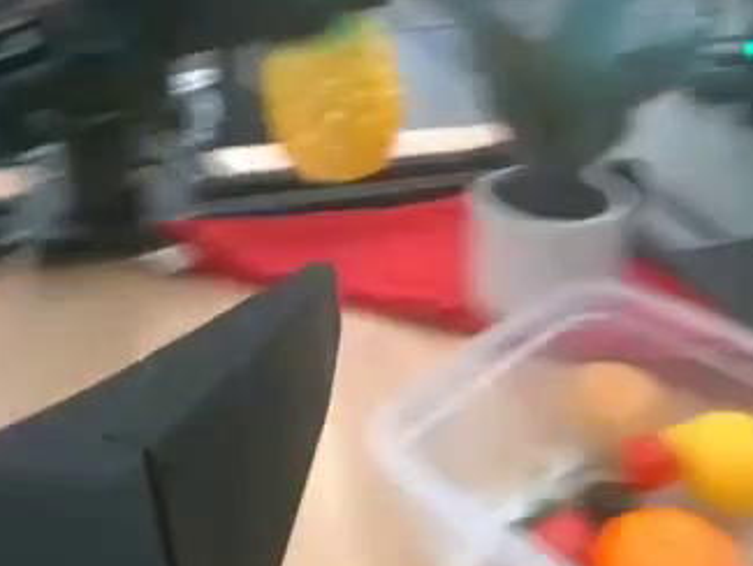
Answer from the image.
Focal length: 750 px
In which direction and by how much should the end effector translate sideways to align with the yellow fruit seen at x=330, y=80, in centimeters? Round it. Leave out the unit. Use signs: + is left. 5
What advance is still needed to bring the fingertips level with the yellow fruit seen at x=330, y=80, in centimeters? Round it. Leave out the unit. 14
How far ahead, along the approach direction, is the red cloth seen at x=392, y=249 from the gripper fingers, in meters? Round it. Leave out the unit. 0.40
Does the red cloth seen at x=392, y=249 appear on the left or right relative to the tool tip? left
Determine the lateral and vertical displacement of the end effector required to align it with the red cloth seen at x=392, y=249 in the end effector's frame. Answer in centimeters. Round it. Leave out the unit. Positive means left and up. [7, -18]
